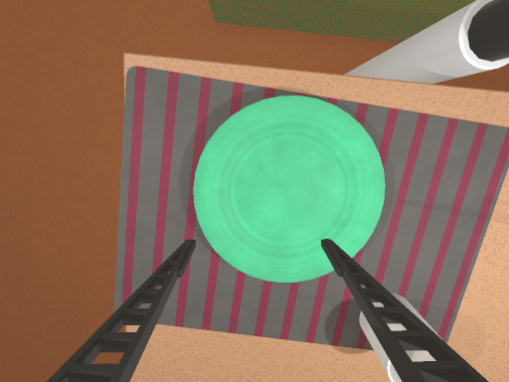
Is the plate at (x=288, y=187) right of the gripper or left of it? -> right
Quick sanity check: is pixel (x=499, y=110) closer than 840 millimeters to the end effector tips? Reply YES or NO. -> YES.
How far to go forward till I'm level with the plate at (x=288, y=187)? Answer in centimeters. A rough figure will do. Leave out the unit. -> 23
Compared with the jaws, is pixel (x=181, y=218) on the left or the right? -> left
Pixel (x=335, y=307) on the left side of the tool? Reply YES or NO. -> NO.
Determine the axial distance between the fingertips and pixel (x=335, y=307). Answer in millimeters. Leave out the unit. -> 235
